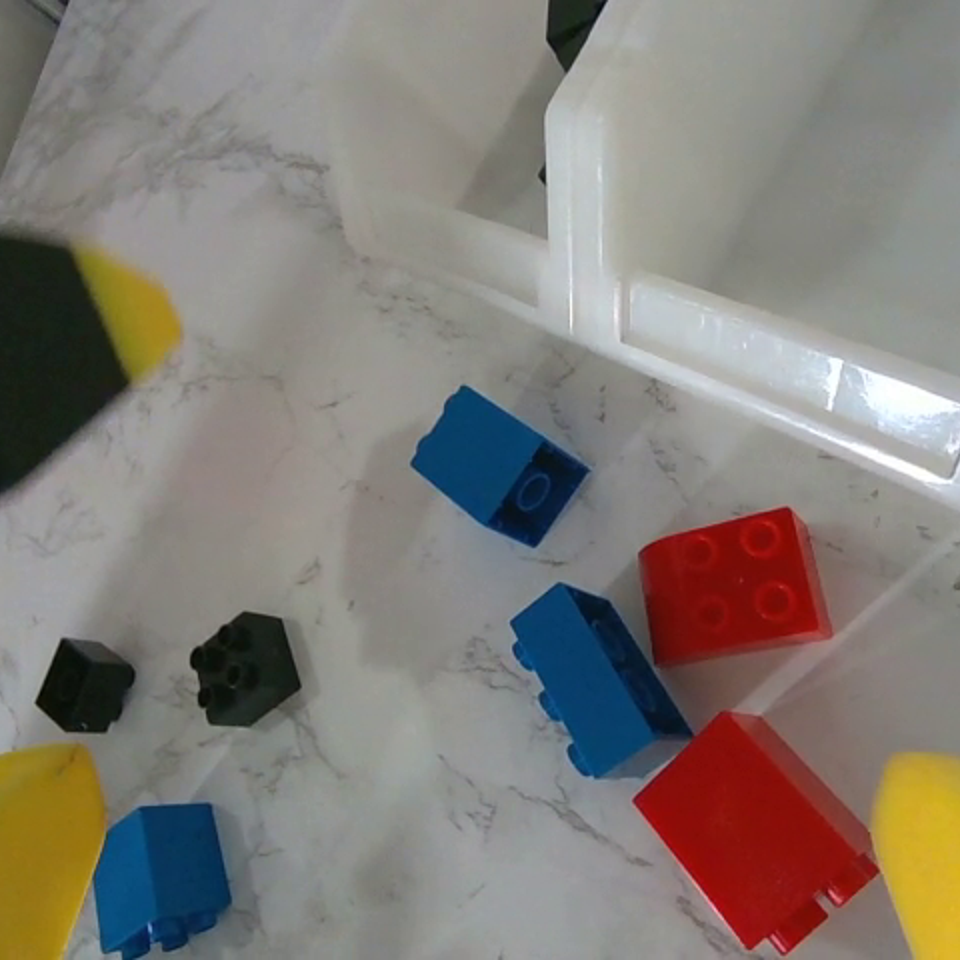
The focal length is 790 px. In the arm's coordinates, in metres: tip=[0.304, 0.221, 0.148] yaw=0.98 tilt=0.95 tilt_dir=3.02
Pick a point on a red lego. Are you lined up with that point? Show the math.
Red lego: at (761, 835)
Going straight down, the gripper lands at: (742, 795)
Error right in the picture ≈ 0.003 m
Error up in the picture ≈ -0.008 m
Picture right, in the arm's axes = (cos(yaw), sin(yaw)) = (cos(0.98), sin(0.98)) = (0.557, 0.830)
Picture up, in the arm's axes = (-sin(yaw), cos(yaw)) = (-0.830, 0.557)
Move = error right · picture right + error up · picture up = 0.003 · (0.557, 0.830) + (-0.008) · (-0.830, 0.557) = (0.008, -0.002) m
New position = tip + move = (0.304, 0.221) + (0.008, -0.002) = (0.312, 0.219) m
Length of the move = √(0.008² + (-0.002)²) = 0.008 m
Lined up (within 0.02 m)? 0.008 < 0.02, so yes
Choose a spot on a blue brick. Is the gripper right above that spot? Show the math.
Blue brick: at (161, 891)
Going straight down, the gripper lands at: (742, 795)
Error right in the picture ≈ -0.201 m
Error up in the picture ≈ -0.030 m
Picture right, in the arm's axes = (cos(yaw), sin(yaw)) = (cos(0.98), sin(0.98)) = (0.557, 0.830)
Picture up, in the arm's axes = (-sin(yaw), cos(yaw)) = (-0.830, 0.557)
Move = error right · picture right + error up · picture up = -0.201 · (0.557, 0.830) + (-0.030) · (-0.830, 0.557) = (-0.087, -0.184) m
New position = tip + move = (0.304, 0.221) + (-0.087, -0.184) = (0.217, 0.037) m
Length of the move = √((-0.087)² + (-0.184)²) = 0.204 m
Lined up (within 0.02 m)? 0.204 ≥ 0.02, so no
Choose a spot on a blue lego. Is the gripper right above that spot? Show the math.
Blue lego: at (481, 459)
Going straight down, the gripper lands at: (742, 795)
Error right in the picture ≈ -0.066 m
Error up in the picture ≈ 0.095 m
Picture right, in the arm's axes = (cos(yaw), sin(yaw)) = (cos(0.98), sin(0.98)) = (0.557, 0.830)
Picture up, in the arm's axes = (-sin(yaw), cos(yaw)) = (-0.830, 0.557)
Move = error right · picture right + error up · picture up = -0.066 · (0.557, 0.830) + 0.095 · (-0.830, 0.557) = (-0.116, -0.002) m
New position = tip + move = (0.304, 0.221) + (-0.116, -0.002) = (0.188, 0.219) m
Length of the move = √((-0.116)² + (-0.002)²) = 0.116 m
Lined up (within 0.02 m)? 0.116 ≥ 0.02, so no
